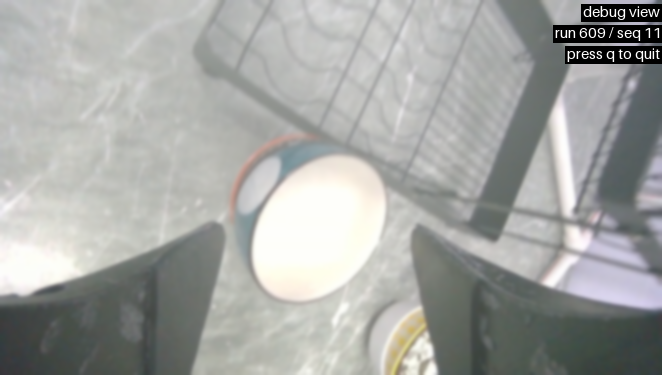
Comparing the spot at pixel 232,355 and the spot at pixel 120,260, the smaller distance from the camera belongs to the spot at pixel 120,260.
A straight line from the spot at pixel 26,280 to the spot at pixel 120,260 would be 5.9 cm long.
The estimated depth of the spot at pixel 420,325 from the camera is 36.2 cm.
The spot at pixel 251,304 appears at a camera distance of 34.0 cm.
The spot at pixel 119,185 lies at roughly 26.4 cm from the camera.
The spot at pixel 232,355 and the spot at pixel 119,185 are 19.6 cm apart.
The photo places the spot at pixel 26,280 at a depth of 24.3 cm.
